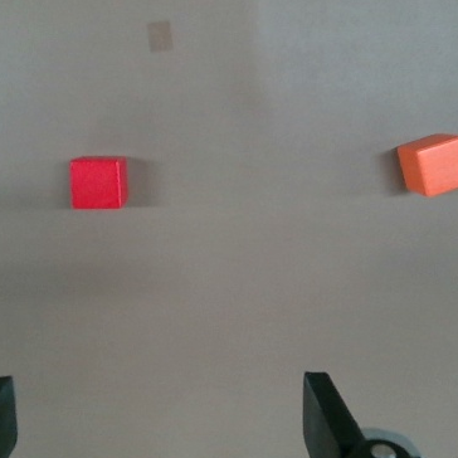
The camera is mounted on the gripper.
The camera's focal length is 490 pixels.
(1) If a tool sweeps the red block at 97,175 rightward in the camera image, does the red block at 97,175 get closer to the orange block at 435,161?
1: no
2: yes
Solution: 2
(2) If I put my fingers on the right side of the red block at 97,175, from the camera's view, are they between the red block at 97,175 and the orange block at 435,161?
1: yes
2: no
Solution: 1
